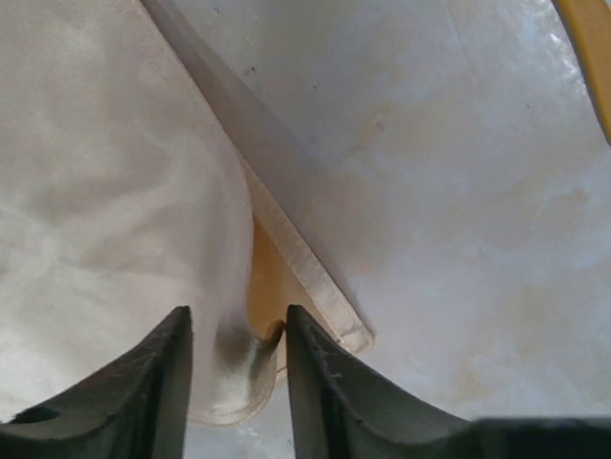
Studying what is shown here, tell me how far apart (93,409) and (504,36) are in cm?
11.7

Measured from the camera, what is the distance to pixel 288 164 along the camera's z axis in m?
0.14

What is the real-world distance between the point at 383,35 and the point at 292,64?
23 mm

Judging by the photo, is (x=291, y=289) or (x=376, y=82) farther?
(x=291, y=289)

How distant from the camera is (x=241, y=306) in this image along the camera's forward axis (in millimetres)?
167

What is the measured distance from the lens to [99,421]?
64 mm

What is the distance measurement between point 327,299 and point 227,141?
61 mm

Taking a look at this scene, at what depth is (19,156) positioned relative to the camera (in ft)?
0.50

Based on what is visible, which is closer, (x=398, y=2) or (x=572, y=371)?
(x=398, y=2)

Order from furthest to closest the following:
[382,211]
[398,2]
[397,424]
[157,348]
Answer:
1. [382,211]
2. [398,2]
3. [157,348]
4. [397,424]

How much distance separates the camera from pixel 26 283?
0.18m

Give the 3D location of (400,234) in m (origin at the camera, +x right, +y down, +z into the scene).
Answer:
(0.028, 0.002, 0.152)

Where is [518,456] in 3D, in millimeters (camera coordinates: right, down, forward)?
(13, 14, 33)

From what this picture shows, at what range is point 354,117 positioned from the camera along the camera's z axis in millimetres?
136

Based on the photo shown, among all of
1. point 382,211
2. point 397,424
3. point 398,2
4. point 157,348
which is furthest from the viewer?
point 382,211

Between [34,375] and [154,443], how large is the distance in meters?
0.17

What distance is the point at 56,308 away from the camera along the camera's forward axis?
18.4 cm

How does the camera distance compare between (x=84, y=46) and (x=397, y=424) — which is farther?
(x=84, y=46)

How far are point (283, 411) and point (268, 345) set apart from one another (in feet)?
0.13

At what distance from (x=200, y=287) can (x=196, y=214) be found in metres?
0.03

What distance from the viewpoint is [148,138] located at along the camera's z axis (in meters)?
0.14

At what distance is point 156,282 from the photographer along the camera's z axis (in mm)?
171

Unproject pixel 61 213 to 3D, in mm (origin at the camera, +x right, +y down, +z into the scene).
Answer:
(-82, -5, 161)
